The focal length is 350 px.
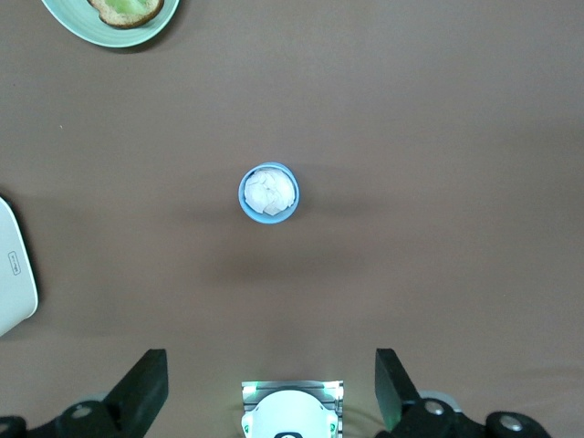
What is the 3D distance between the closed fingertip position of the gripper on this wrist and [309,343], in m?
0.51

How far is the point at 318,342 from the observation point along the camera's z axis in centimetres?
64.9

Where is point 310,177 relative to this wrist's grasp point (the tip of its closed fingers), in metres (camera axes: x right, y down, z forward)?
(0.035, -0.134, 0.393)

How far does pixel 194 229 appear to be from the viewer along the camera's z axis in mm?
583

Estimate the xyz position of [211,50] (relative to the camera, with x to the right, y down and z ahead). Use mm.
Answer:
(-119, -246, 502)

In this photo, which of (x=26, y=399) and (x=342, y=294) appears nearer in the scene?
(x=342, y=294)

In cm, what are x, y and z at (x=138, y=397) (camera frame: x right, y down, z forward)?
(-5.5, 6.1, 12.3)

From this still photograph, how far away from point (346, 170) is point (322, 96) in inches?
4.59

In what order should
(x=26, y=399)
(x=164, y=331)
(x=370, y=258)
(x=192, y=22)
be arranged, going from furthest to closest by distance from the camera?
1. (x=26, y=399)
2. (x=164, y=331)
3. (x=370, y=258)
4. (x=192, y=22)

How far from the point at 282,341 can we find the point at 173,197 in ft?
1.05

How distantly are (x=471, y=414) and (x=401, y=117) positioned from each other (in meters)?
0.60

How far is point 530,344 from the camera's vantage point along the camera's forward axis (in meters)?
0.65

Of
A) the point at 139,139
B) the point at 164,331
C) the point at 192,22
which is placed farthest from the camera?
the point at 164,331

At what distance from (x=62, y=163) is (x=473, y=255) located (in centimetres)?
68.5

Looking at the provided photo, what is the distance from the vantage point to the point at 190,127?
53.4 cm

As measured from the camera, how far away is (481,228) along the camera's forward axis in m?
0.58

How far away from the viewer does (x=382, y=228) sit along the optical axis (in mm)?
583

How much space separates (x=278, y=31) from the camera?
49.4cm

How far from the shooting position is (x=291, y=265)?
60.2 centimetres

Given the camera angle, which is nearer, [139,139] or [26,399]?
[139,139]

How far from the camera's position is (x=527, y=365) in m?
0.67

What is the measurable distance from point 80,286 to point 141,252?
0.434 feet

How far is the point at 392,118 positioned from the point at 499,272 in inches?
12.93

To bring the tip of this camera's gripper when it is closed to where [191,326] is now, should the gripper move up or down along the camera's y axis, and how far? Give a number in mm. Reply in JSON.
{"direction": "down", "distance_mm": 124}

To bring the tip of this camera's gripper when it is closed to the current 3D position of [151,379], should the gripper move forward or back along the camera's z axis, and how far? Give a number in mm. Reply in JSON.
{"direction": "back", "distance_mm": 30}

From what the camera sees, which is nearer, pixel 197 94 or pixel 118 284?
pixel 197 94

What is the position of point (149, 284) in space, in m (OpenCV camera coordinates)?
(-0.253, 0.106, 0.612)
